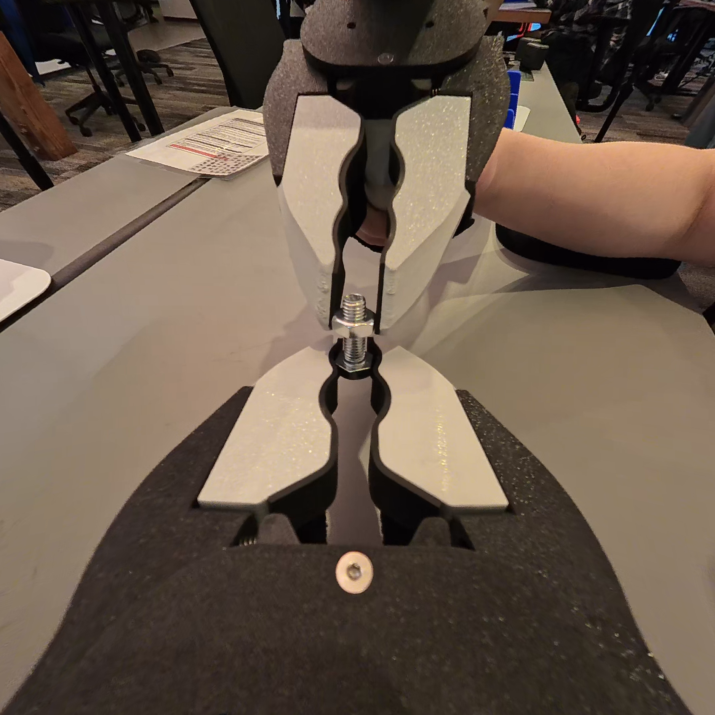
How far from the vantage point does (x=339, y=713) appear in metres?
0.04

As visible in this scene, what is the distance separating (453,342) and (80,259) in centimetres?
37.5

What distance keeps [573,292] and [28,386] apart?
1.512ft

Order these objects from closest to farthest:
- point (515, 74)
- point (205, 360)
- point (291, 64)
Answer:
point (291, 64), point (205, 360), point (515, 74)

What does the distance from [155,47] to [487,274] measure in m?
6.52

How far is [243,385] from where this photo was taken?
0.735ft

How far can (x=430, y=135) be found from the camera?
11.0 centimetres

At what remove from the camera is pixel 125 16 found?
11.220 ft

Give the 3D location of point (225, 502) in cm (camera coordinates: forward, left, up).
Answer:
(6.3, 2.7, -3.0)

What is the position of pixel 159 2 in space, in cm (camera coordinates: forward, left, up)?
(469.5, 302.4, 542.7)

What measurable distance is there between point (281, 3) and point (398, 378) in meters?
5.00

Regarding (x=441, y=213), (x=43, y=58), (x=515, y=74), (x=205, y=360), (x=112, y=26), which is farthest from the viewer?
(x=43, y=58)

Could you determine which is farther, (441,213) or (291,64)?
(291,64)

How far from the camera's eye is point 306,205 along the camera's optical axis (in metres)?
0.11

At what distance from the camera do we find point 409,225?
0.334 ft

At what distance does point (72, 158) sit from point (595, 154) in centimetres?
321.0

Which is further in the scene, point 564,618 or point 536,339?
point 536,339

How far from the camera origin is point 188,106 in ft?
9.81

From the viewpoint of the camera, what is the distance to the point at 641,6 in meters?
1.42

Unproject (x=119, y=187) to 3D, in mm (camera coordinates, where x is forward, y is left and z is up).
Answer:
(409, 317, 226)

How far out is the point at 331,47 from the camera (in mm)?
120

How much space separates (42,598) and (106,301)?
0.22 metres

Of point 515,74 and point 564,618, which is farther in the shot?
point 515,74
